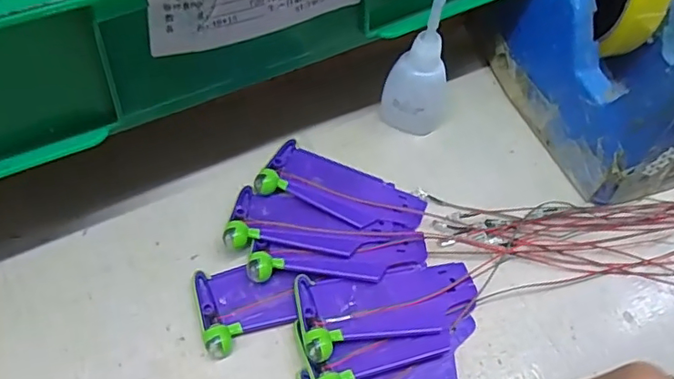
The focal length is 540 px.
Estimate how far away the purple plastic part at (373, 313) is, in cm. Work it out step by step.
Edges: (296, 309), (474, 296)
Actual span ≈ 8.7 cm
Span in pixels = √((474 - 296)² + (309 - 296)²) = 178 px
Distance = focal length · actual span / span in pixels = 540 · 8.7 / 178 = 26.4 cm
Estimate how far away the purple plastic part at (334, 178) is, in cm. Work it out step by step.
Edges: (270, 159), (418, 226)
Actual span ≈ 9.0 cm
Span in pixels = √((418 - 270)² + (226 - 159)²) = 162 px
Distance = focal length · actual span / span in pixels = 540 · 9.0 / 162 = 30.0 cm
